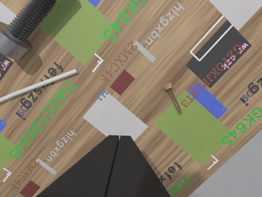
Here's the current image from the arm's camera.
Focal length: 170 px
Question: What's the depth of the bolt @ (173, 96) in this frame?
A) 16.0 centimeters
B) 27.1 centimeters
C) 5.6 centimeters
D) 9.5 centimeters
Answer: A) 16.0 centimeters

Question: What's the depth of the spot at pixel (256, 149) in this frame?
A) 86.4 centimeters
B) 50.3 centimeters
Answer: A) 86.4 centimeters

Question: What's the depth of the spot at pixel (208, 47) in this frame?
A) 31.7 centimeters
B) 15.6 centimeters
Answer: B) 15.6 centimeters

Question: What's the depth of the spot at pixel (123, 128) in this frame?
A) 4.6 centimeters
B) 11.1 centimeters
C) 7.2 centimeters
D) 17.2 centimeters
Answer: D) 17.2 centimeters

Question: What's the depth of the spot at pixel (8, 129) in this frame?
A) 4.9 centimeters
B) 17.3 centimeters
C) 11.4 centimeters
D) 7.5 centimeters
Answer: B) 17.3 centimeters

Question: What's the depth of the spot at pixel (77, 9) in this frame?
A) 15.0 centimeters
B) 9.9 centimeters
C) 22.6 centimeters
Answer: A) 15.0 centimeters

